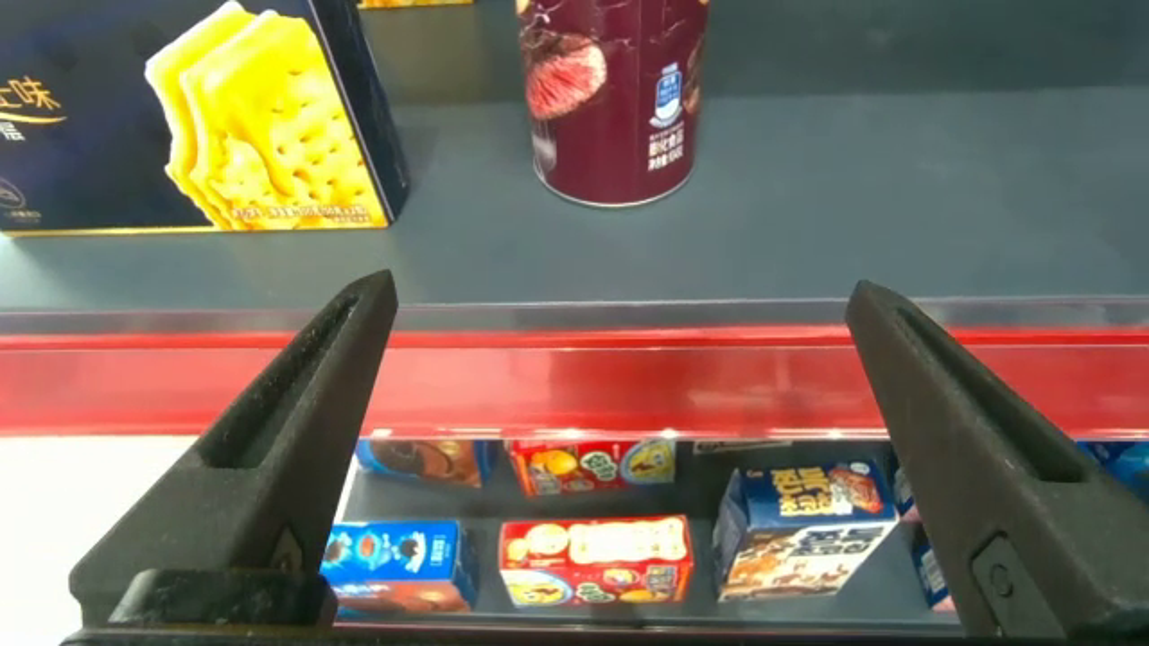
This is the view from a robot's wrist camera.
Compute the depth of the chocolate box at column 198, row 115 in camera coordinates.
It's roughly 19.9 cm from the lens.
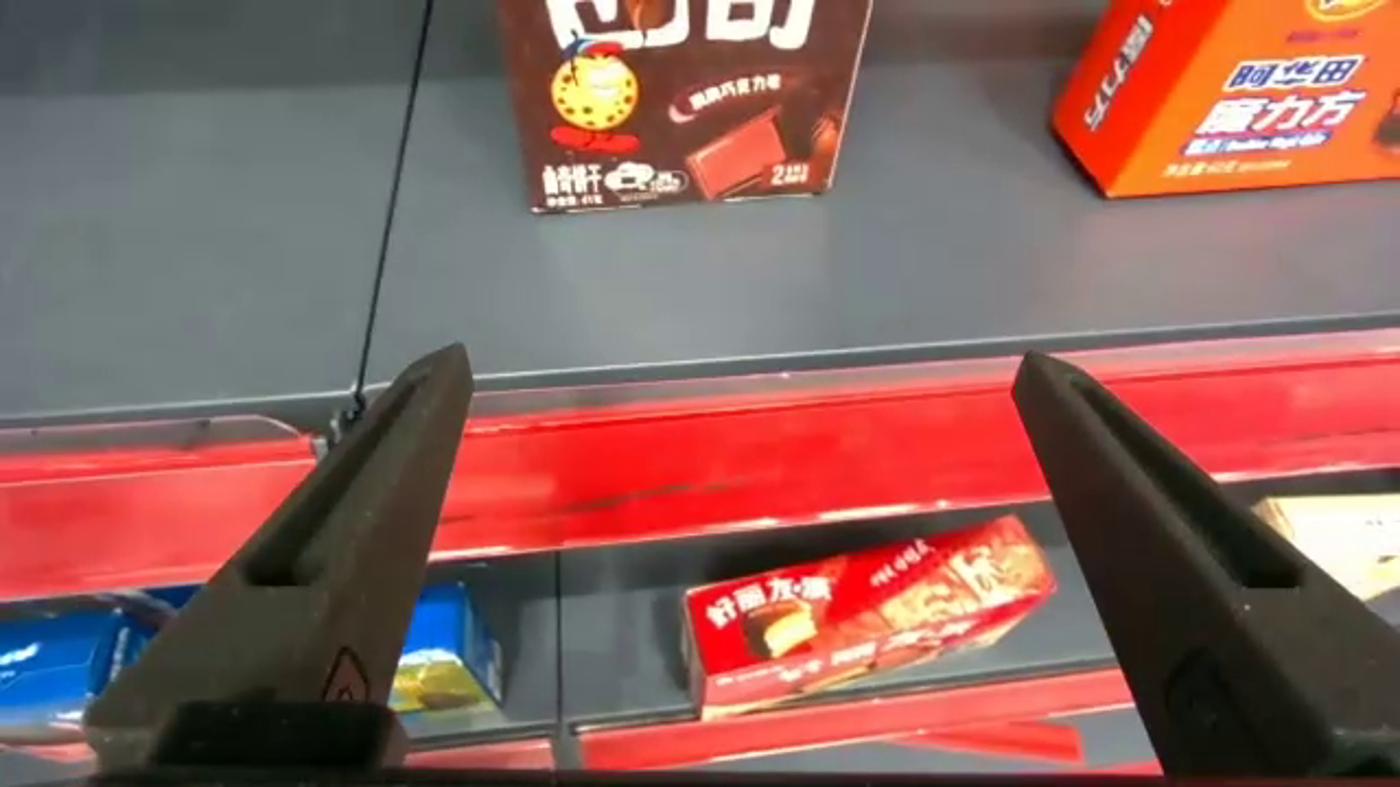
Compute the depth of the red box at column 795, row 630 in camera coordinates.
It's roughly 45.2 cm from the lens.
